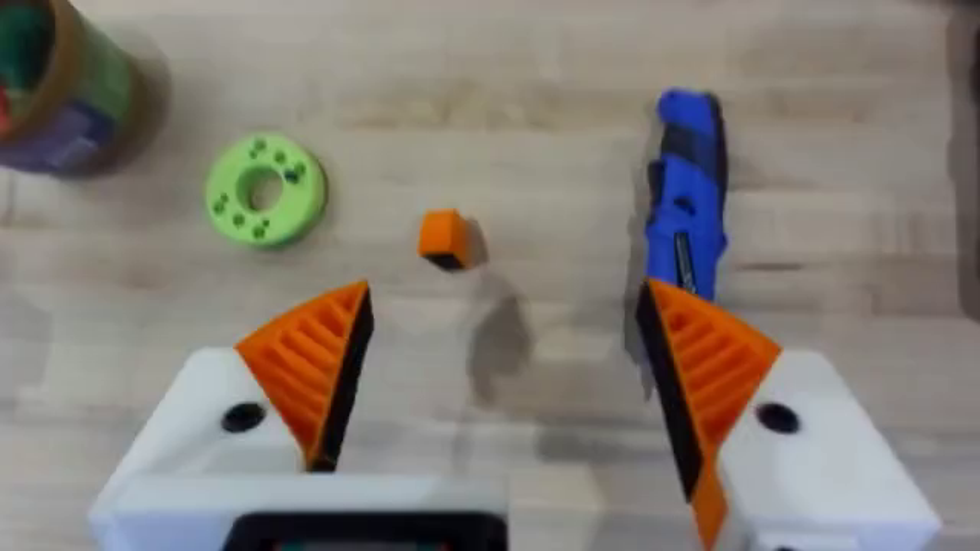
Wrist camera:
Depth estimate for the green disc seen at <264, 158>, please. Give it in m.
0.425
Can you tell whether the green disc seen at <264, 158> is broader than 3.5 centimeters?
yes
